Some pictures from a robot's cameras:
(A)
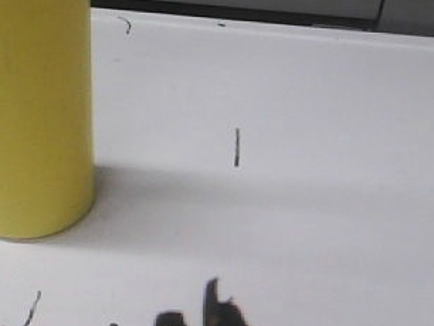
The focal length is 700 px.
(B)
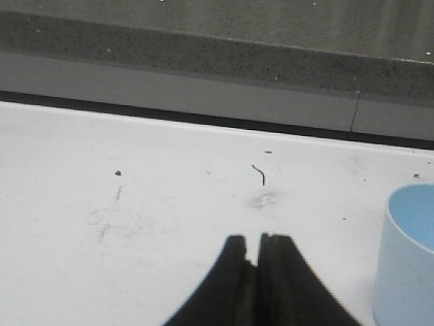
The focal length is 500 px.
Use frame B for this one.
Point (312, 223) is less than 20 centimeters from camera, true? no
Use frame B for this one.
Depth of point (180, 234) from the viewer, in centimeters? Close to 38.3 centimeters.
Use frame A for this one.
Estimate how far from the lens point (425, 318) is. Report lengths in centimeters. About 30.6 centimeters from the camera.
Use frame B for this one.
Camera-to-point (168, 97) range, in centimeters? About 53.5 centimeters from the camera.
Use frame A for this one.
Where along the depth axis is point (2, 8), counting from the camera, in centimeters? About 24.7 centimeters.
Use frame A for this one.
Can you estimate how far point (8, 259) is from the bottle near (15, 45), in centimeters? It's about 10.2 centimeters.
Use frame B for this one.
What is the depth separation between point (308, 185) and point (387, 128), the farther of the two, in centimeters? The gap is 7.2 centimeters.
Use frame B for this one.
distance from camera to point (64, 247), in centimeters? Roughly 36.5 centimeters.
